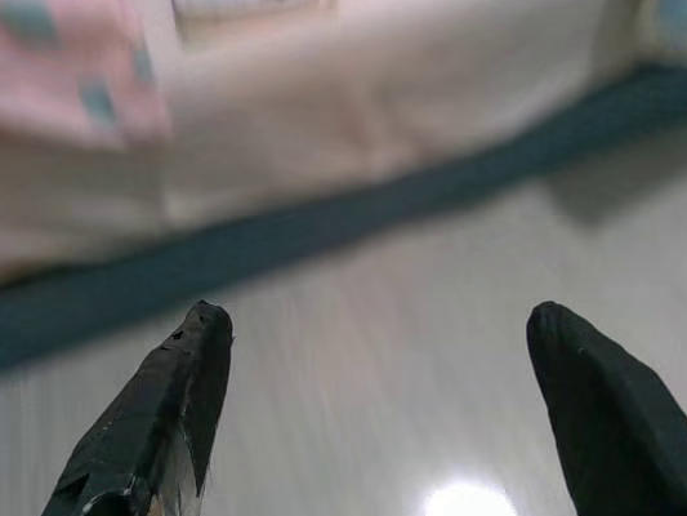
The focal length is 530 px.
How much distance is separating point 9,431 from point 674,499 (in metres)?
0.96

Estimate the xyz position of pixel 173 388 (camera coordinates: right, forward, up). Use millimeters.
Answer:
(-25, 76, -19)

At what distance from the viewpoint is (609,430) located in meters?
0.08

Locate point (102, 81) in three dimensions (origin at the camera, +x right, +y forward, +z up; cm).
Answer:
(-25.6, 56.1, 18.6)

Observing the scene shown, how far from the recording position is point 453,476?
0.72m

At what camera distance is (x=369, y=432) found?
2.519ft

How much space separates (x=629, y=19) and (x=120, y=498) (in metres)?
0.94

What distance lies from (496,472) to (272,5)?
678 millimetres

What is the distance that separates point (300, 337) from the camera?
876 mm

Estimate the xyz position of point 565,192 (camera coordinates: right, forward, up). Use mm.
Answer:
(429, 1053, 125)

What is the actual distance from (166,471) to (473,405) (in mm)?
773

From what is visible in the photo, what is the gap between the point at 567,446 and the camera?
0.09 meters

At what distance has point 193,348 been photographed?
8.6cm

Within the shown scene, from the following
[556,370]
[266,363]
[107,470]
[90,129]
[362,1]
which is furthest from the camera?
[266,363]

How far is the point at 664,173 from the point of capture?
1.07 m

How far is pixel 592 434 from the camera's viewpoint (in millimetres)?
82

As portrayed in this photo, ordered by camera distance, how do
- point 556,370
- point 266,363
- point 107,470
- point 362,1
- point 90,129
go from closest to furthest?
point 107,470, point 556,370, point 90,129, point 362,1, point 266,363

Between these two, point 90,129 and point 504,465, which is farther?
point 504,465

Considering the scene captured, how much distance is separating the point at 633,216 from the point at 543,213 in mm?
161

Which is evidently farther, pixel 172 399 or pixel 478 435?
pixel 478 435

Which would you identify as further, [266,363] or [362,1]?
[266,363]

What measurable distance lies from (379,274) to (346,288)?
66mm

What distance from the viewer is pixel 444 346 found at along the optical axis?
0.85m
